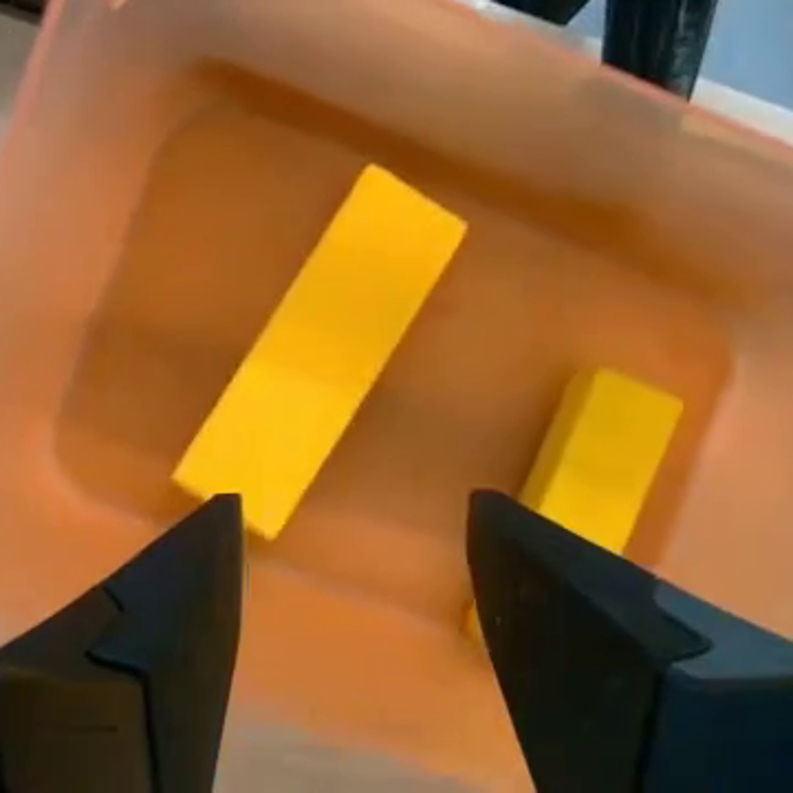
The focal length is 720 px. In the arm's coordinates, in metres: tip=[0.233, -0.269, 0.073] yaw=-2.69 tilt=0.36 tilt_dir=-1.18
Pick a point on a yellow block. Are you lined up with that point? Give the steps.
Yellow block: pixel (289, 404)
Where the gripper would land: (327, 468)
Error right in the picture: about -0.010 m
Error up in the picture: about 0.017 m
Picture right, in the arm's axes = (cos(yaw), sin(yaw)) = (cos(-2.69), sin(-2.69)) = (-0.900, -0.436)
Picture up, in the arm's axes = (-sin(yaw), cos(yaw)) = (0.436, -0.900)
Move = error right * picture right + error up * picture up = -0.010 * (-0.900, -0.436) + 0.017 * (0.436, -0.900) = (0.016, -0.011) m
New position = tip + move = (0.233, -0.269) + (0.016, -0.011) = (0.249, -0.280) m
Length of the move = sqrt(0.016^2 + (-0.011)^2) = 0.019 m
Lined up (within 0.02 m)? 0.019 < 0.02, so yes
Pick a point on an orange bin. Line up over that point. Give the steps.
Orange bin: pixel (681, 256)
Where the gripper would land: (327, 468)
Error right in the picture: about 0.091 m
Error up in the picture: about 0.056 m
Picture right, in the arm's axes = (cos(yaw), sin(yaw)) = (cos(-2.69), sin(-2.69)) = (-0.900, -0.436)
Picture up, in the arm's axes = (-sin(yaw), cos(yaw)) = (0.436, -0.900)
Move = error right * picture right + error up * picture up = 0.091 * (-0.900, -0.436) + 0.056 * (0.436, -0.900) = (-0.057, -0.090) m
New position = tip + move = (0.233, -0.269) + (-0.057, -0.090) = (0.176, -0.359) m
Length of the move = sqrt((-0.057)^2 + (-0.090)^2) = 0.107 m
Lined up before moving (within 0.02 m)? 0.107 >= 0.02, so no
